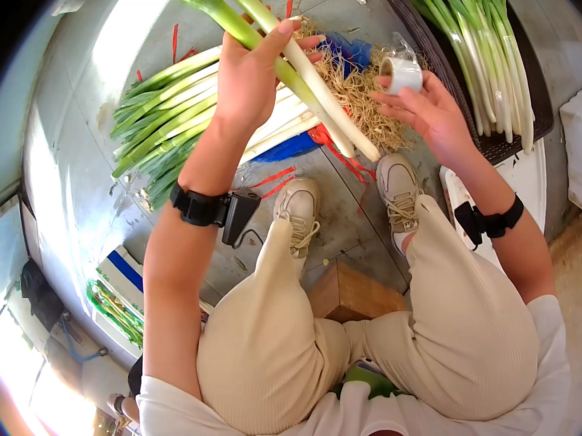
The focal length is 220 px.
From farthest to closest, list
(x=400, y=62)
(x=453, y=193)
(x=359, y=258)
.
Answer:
(x=359, y=258)
(x=453, y=193)
(x=400, y=62)

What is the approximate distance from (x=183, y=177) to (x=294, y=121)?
0.329 metres

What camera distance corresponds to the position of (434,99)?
8.23 inches

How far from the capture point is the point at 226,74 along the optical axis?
0.183 metres

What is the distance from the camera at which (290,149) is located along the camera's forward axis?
52.0cm

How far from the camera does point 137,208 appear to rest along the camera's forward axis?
68.1 centimetres

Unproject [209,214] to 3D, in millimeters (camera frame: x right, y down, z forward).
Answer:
(-94, -4, 245)

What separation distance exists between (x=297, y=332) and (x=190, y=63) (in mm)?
604

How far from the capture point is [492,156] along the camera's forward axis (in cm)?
37.0

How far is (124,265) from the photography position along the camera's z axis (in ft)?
2.299

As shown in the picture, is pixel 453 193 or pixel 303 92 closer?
pixel 303 92

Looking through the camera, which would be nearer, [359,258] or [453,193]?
[453,193]

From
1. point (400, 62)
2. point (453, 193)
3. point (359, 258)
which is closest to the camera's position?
point (400, 62)

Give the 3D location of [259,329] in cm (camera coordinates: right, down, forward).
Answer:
(-3.7, 12.1, 22.3)

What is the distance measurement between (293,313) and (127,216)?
0.789 m

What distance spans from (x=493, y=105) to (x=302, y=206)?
56.5 centimetres

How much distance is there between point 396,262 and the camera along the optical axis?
2.125 feet

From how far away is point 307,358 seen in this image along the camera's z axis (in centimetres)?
22.5

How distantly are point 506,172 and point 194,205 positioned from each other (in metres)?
0.799

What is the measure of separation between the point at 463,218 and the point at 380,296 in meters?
0.412

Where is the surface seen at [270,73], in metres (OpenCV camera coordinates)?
(-0.024, -0.143, 0.188)

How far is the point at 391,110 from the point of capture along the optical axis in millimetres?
259
